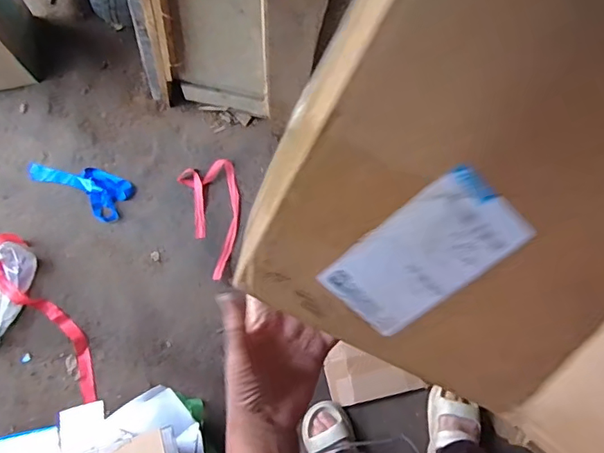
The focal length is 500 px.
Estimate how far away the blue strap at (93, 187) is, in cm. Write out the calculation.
Endpoints: (30, 164), (119, 217)
True size ≈ 28.1 cm
Size in pixels = √((119 - 30)² + (217 - 164)²) = 104 px
Distance = focal length · true size / size in pixels = 500 · 28.1 / 104 = 135.1 cm
